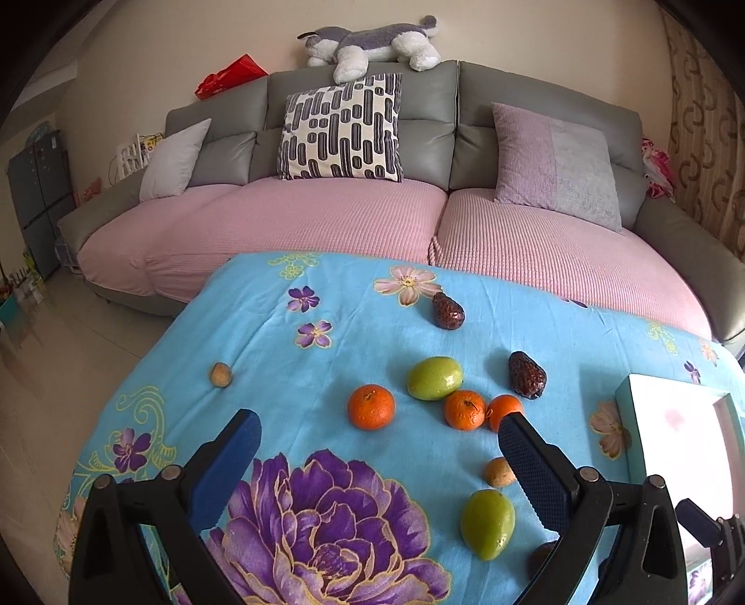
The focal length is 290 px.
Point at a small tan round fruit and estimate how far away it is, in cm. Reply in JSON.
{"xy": [497, 473], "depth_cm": 18.1}
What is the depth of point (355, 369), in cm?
27.5
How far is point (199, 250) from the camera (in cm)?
55.4
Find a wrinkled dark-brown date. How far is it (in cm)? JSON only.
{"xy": [529, 379], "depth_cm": 23.3}
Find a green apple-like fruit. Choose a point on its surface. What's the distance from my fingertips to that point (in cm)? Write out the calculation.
Where the fingertips would meet: at (376, 402), depth ≈ 13.1 cm
Green apple-like fruit: at (433, 379), depth ≈ 23.8 cm
Ahead = object depth - fingertip depth = 23.8 - 13.1 = 10.7 cm
Right of the fingertips ≈ 4.8 cm
Down from the fingertips ≈ 0.9 cm
Straight-line distance = sqrt(ahead^2 + right^2 + down^2) = sqrt(10.7^2 + 4.8^2 + 0.9^2) = 11.8 cm
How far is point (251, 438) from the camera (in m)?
0.096
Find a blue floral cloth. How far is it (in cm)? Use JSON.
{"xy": [337, 513], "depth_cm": 17.4}
